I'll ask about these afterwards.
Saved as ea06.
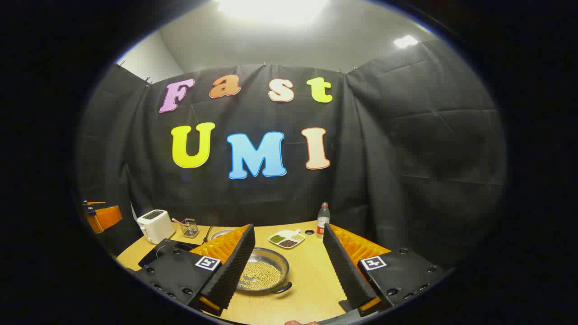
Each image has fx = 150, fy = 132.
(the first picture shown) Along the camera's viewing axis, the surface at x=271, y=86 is 84.9cm out.
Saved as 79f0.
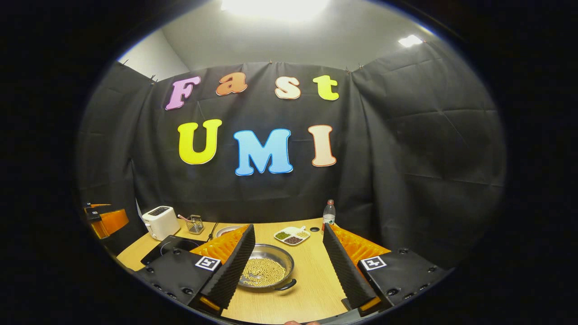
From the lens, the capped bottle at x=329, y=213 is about 64.3cm away.
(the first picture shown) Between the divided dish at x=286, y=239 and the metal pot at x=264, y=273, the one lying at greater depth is the divided dish.
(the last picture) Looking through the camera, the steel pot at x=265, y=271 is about 39.4cm away.
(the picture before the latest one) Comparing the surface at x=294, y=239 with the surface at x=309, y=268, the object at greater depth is the surface at x=294, y=239.
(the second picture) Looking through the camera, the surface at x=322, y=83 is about 89.1cm away.
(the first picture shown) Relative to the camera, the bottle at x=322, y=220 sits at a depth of 63.8cm.
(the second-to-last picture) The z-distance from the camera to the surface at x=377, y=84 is 60.7cm.
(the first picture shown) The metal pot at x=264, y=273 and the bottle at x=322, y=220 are 38.8cm apart.
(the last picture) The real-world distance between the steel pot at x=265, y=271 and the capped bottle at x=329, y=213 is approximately 41.6cm.
